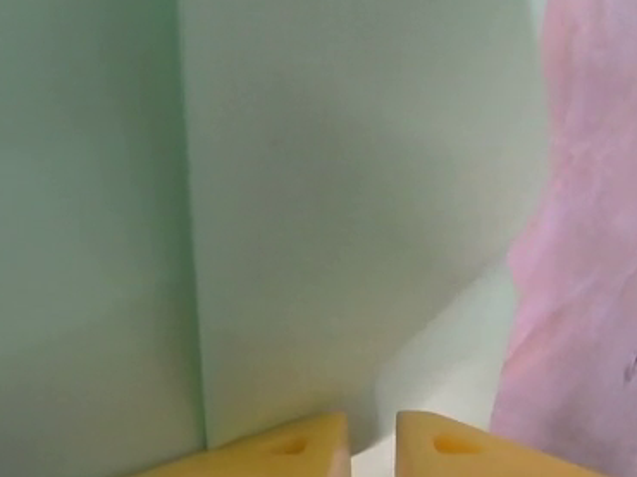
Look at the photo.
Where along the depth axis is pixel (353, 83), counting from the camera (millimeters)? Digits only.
79
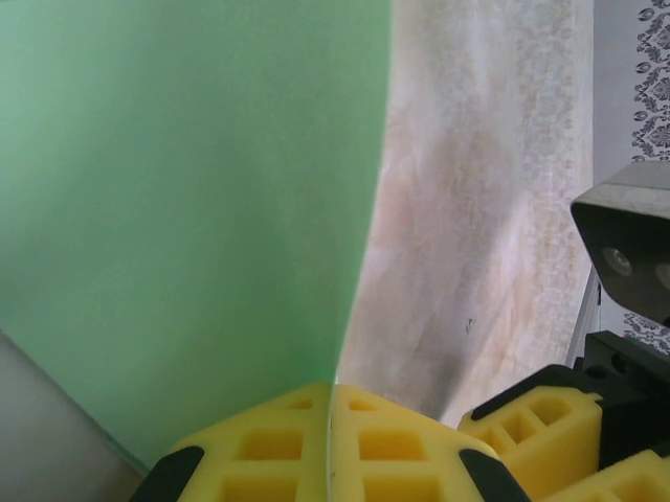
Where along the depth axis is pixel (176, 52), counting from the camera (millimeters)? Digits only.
71
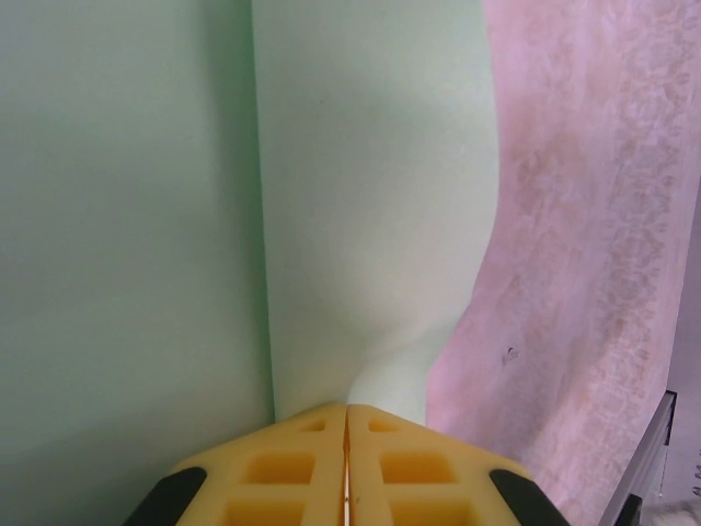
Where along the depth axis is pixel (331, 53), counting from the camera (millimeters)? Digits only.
78
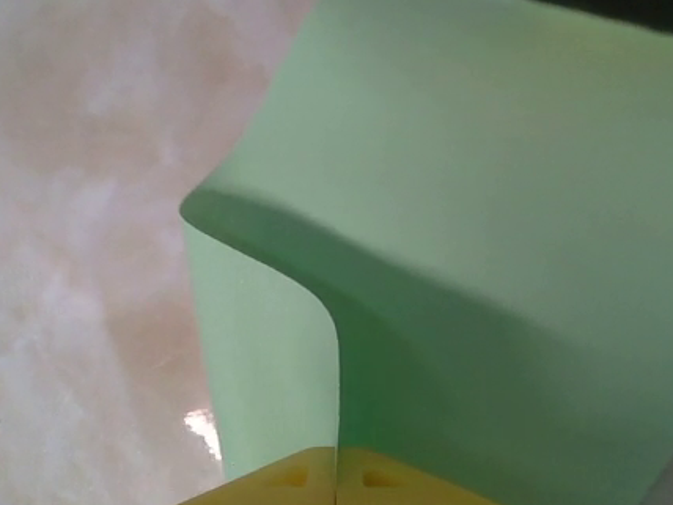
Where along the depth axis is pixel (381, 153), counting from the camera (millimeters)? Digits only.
118
